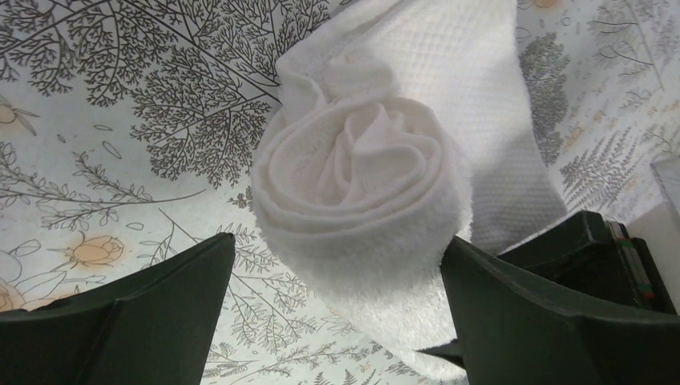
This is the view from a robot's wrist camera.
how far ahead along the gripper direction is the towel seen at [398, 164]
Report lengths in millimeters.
about 7 millimeters
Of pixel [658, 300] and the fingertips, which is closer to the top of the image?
the fingertips
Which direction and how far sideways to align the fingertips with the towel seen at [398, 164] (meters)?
right: 0.023 meters
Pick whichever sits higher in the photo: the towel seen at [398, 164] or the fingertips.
the towel seen at [398, 164]
